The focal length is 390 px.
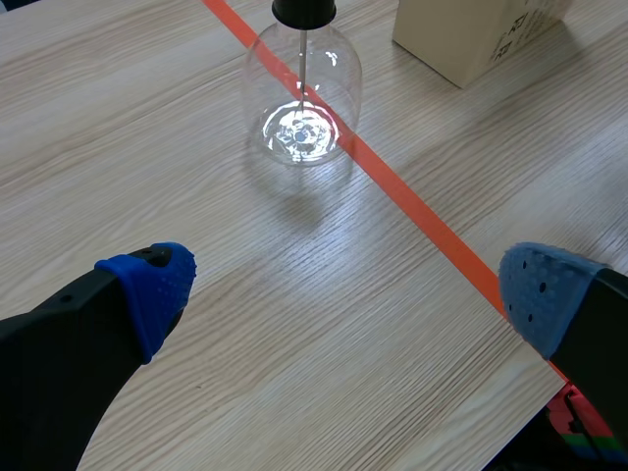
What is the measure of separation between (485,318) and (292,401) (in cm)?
14.8

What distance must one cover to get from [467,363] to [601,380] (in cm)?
19.8

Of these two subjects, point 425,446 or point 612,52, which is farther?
point 612,52

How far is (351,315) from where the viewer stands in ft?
0.906

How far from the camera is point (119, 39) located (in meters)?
0.389

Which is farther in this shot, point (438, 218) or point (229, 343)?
point (438, 218)

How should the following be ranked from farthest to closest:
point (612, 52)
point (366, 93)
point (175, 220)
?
1. point (612, 52)
2. point (366, 93)
3. point (175, 220)

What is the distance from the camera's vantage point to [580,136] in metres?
0.352

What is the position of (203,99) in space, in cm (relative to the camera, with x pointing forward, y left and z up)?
(35.8, 10.6, 13.4)

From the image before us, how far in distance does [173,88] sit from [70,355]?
34.9cm

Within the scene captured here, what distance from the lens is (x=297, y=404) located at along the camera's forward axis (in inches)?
9.86

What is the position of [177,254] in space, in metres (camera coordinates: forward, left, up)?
(0.098, 0.036, -0.003)

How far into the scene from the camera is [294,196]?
316 mm

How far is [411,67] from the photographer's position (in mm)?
384

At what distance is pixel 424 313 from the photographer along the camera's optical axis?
278mm

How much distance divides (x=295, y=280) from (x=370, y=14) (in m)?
0.316

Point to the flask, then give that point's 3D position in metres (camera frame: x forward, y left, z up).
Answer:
(303, 109), at (0.276, 0.010, 0.096)

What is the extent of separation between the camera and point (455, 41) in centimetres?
34.5
